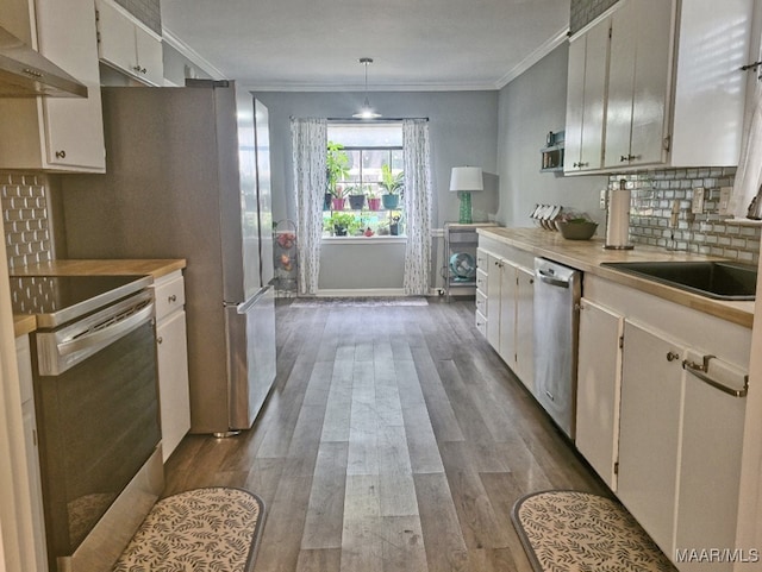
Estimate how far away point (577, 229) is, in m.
3.80
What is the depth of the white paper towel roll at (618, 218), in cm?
310.5
